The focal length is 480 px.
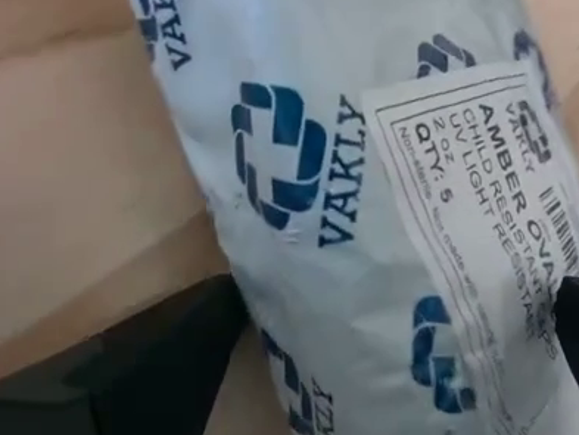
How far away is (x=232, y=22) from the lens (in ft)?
0.241

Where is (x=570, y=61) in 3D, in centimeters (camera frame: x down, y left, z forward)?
(-5.9, -10.6, 16.6)

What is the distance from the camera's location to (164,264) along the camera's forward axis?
97mm

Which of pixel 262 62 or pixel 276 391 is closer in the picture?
pixel 262 62

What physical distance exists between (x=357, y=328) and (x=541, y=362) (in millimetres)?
42

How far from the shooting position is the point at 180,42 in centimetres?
8.0

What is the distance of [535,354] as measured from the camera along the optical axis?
88 millimetres

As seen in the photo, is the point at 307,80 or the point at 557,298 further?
the point at 557,298

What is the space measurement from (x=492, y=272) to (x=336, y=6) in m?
0.053

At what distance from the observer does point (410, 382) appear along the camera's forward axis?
0.258 feet

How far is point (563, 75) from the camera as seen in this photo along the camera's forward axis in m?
0.163

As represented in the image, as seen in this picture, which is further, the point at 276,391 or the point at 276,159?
the point at 276,391

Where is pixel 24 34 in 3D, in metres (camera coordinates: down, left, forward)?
(-0.033, 0.047, 0.092)

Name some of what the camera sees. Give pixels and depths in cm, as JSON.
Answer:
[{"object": "packet", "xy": [363, 192], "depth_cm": 7.5}]

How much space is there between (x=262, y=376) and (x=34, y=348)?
0.042 m

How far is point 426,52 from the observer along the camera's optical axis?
0.263ft

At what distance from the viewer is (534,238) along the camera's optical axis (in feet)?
0.295

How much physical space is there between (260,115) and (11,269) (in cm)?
4.8
